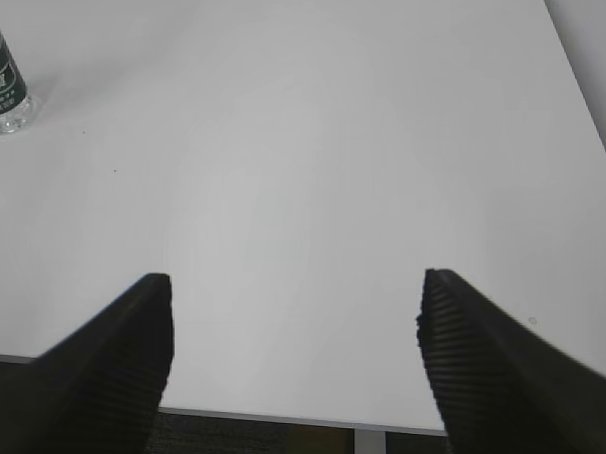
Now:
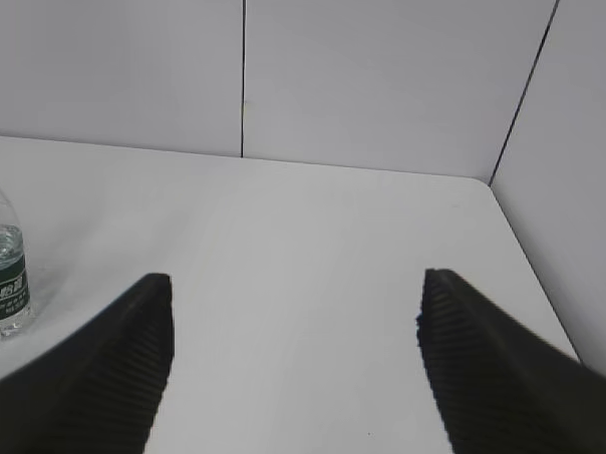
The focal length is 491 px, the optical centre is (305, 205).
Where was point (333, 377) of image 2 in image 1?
[353, 185]
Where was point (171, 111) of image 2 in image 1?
out of view
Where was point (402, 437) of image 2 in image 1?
[421, 242]
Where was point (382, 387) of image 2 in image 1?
[404, 196]
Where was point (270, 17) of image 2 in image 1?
out of view
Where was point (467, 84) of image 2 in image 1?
out of view
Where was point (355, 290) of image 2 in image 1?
[381, 102]
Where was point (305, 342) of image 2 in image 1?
[325, 152]
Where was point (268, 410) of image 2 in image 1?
[286, 213]
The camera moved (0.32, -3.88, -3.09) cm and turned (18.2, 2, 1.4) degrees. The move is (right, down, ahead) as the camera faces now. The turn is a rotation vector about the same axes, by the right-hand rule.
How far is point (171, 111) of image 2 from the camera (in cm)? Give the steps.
Same point in image 1: out of view, so can't triangulate
Estimated depth ≈ 75.3 cm
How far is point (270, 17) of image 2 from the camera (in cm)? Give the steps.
Same point in image 1: out of view, so can't triangulate
Estimated depth ≈ 66.8 cm
